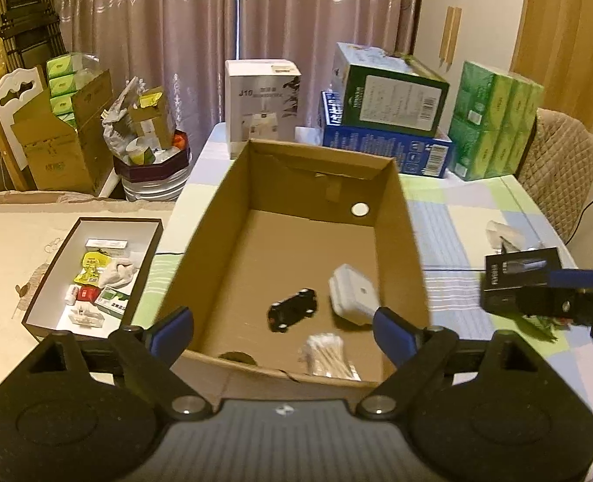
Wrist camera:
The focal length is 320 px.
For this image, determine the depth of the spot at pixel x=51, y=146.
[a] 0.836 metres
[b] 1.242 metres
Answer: [a] 0.836 metres
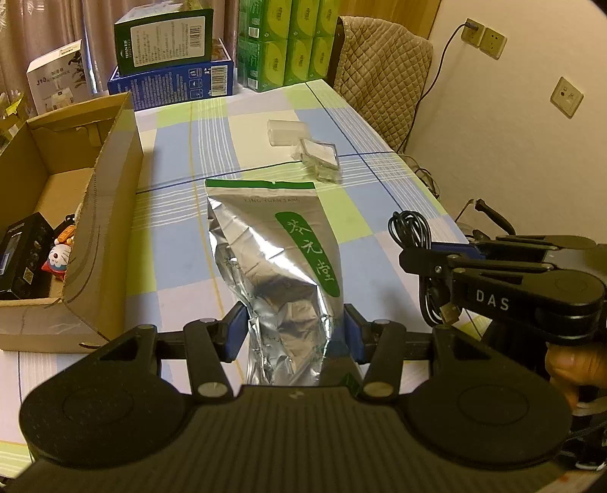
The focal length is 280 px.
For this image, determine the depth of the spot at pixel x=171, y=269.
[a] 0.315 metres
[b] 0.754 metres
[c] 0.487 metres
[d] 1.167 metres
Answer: [a] 0.315 metres
